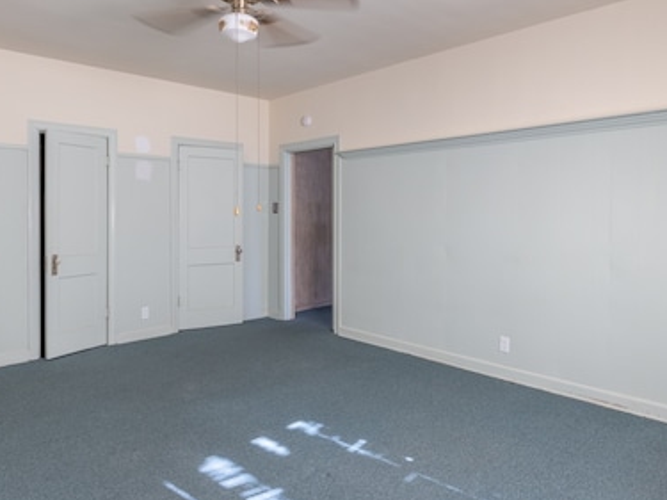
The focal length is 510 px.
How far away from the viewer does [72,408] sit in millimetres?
3300

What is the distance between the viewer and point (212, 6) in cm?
313

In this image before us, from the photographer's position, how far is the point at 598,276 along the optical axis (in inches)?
143

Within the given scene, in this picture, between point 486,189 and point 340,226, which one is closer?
point 486,189

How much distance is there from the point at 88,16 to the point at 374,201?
9.48 feet

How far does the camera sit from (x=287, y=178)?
234 inches

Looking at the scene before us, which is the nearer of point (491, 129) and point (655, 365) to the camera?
point (655, 365)

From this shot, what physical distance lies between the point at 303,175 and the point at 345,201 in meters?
1.38

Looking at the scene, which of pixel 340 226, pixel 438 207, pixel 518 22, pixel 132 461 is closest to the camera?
pixel 132 461

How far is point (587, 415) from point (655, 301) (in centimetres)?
83

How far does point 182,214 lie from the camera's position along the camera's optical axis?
17.5ft

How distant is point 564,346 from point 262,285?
3457 millimetres

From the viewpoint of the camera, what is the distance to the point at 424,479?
102 inches

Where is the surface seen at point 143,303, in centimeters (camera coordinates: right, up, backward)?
(-196, -54, -509)

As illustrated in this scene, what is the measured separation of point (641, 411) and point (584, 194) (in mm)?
1436

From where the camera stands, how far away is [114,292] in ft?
15.8

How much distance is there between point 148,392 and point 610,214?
3411 millimetres

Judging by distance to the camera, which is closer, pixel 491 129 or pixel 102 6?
pixel 102 6

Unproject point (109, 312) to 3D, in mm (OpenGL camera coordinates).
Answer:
(-2184, -595, -4805)

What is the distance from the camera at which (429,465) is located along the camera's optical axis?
2740 mm

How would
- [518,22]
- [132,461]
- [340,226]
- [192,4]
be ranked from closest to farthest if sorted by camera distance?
1. [132,461]
2. [192,4]
3. [518,22]
4. [340,226]

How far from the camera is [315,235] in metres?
6.80

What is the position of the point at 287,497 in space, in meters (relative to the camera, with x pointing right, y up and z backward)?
(-0.22, -1.13, -2.39)
